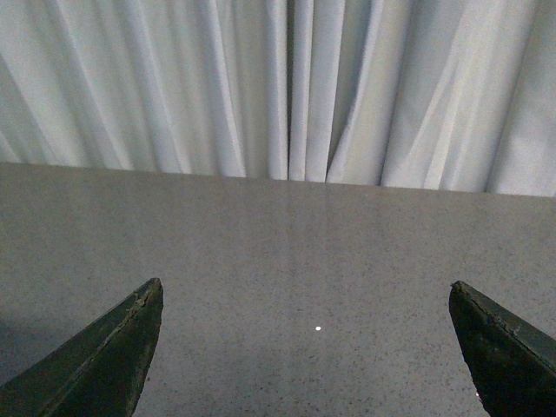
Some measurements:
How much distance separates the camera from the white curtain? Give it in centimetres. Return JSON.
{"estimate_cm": 51.5}

